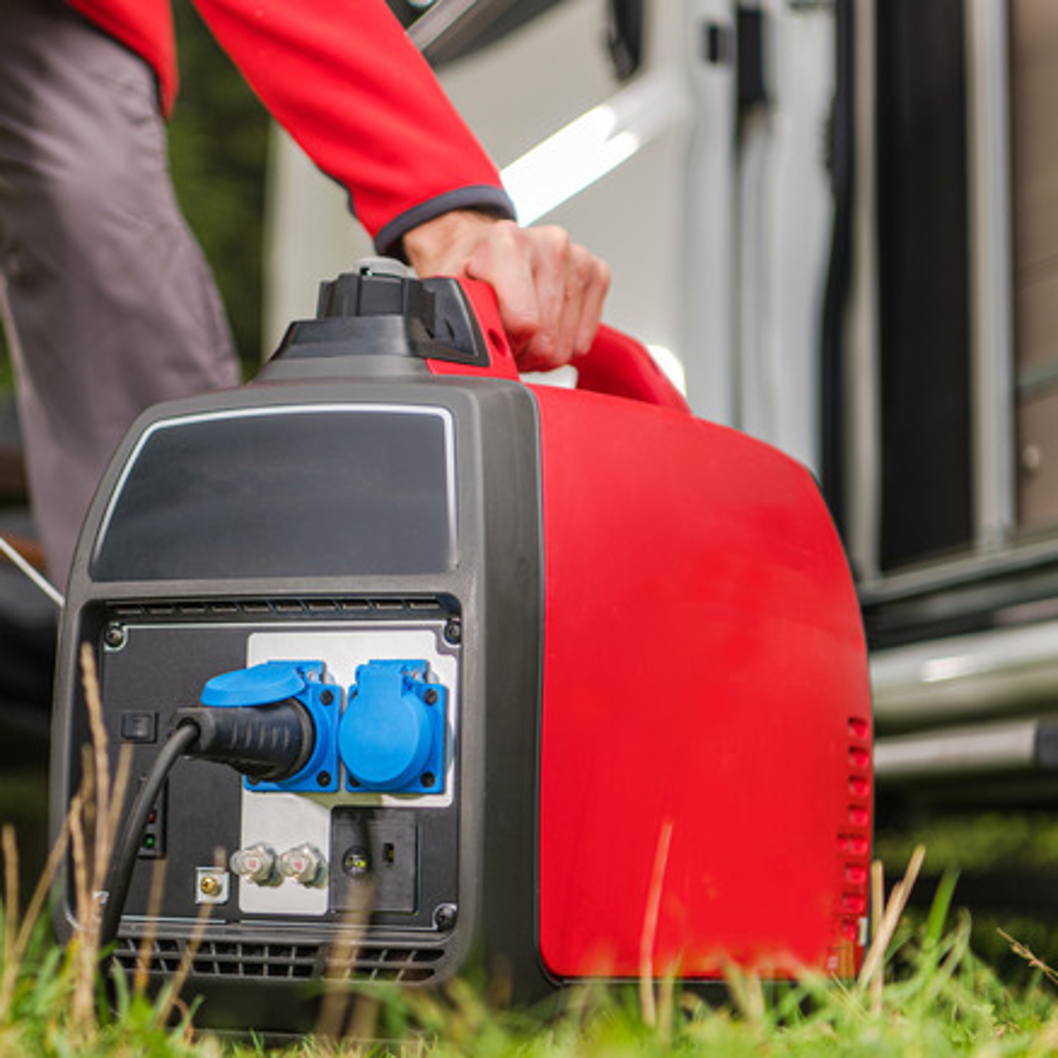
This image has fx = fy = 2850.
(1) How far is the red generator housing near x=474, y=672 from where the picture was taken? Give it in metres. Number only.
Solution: 1.66
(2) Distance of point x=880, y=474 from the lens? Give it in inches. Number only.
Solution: 113
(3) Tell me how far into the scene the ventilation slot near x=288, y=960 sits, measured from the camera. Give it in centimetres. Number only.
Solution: 171
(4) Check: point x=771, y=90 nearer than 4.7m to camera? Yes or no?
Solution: yes
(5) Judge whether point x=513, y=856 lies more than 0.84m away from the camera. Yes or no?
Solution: yes
